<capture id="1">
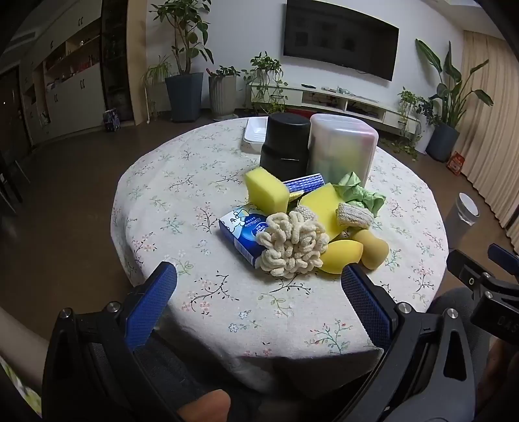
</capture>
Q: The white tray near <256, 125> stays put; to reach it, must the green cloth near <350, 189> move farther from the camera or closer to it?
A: farther
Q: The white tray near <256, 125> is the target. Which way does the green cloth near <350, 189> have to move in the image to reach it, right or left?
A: left
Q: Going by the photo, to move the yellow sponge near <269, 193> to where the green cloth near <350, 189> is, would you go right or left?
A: right
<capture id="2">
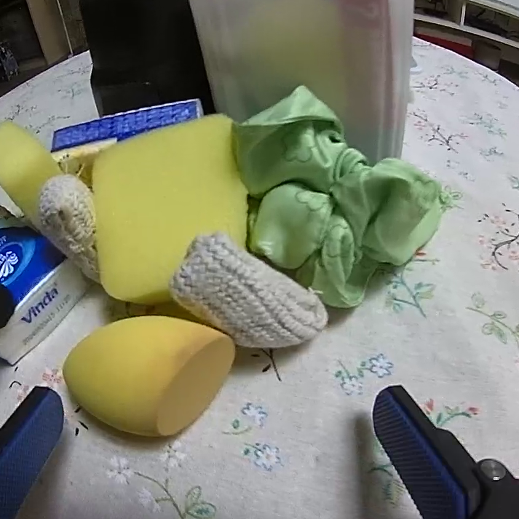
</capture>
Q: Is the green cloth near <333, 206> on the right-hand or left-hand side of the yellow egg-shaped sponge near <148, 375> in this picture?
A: right
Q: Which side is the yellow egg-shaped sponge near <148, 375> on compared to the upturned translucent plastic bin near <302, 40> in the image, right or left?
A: left
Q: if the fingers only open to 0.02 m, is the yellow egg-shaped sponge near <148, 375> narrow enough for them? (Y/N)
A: N
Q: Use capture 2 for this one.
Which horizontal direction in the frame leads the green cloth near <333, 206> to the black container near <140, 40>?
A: left
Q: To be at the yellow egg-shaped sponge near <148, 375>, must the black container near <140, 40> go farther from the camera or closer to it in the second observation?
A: closer
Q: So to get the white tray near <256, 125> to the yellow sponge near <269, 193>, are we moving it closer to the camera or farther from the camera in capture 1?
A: closer
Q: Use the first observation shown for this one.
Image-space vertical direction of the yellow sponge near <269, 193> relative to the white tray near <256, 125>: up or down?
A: down
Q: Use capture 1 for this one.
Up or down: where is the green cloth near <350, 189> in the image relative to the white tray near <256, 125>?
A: down
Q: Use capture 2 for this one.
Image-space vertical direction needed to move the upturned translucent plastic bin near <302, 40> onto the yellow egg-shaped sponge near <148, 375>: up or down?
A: down
